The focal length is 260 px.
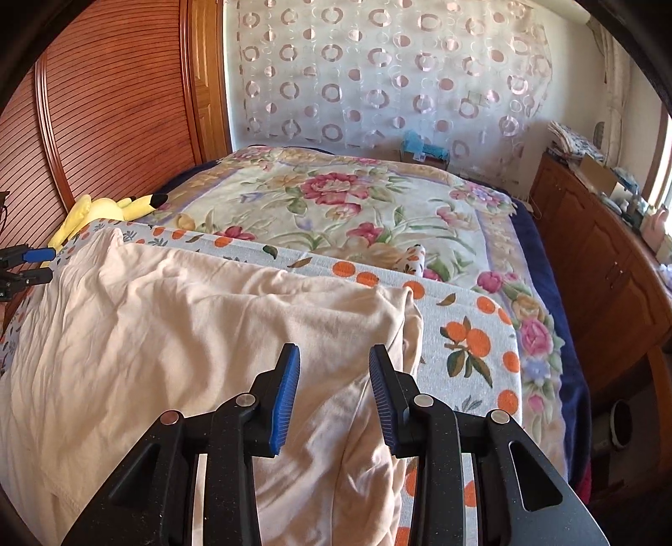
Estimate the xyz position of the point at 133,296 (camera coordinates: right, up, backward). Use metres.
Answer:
(-0.183, -0.008, -0.182)

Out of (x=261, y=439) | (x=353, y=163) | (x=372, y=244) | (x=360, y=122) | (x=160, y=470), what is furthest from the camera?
(x=360, y=122)

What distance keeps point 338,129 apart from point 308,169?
82.5cm

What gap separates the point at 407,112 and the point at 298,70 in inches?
31.72

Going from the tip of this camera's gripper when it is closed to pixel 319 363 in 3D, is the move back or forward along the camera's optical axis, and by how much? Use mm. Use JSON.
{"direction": "forward", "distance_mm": 22}

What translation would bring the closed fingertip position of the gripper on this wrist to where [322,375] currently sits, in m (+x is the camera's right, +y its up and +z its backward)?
(-0.009, -0.016, -0.018)

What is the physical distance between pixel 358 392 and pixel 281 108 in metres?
2.011

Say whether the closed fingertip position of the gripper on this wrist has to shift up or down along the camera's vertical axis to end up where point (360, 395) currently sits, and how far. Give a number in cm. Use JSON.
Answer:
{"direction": "down", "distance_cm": 2.4}

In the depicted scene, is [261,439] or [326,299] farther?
[326,299]

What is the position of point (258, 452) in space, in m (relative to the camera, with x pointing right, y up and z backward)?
(-0.023, -0.050, -0.064)

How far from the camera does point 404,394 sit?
8.2 centimetres

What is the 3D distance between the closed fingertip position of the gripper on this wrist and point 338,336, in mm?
31

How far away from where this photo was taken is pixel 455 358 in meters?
0.172

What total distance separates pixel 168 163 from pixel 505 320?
4.002 feet

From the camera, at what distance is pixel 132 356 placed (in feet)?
0.497

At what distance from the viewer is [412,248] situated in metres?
0.665

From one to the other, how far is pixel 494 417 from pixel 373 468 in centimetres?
7.3

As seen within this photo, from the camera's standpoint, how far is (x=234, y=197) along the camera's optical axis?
2.725ft

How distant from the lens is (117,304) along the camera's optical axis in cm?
17.5

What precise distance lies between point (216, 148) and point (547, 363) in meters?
2.299

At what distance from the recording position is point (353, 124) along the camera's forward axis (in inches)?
60.53

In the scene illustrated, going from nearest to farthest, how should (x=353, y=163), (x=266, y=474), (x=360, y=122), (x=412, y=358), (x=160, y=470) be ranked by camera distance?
(x=160, y=470) → (x=266, y=474) → (x=412, y=358) → (x=353, y=163) → (x=360, y=122)

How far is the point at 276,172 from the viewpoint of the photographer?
1.012m

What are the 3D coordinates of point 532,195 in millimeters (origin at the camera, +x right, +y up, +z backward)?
(1402, 653, -1373)

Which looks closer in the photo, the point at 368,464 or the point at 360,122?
the point at 368,464

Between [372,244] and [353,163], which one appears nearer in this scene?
[372,244]

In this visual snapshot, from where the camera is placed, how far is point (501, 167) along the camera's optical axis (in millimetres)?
1380
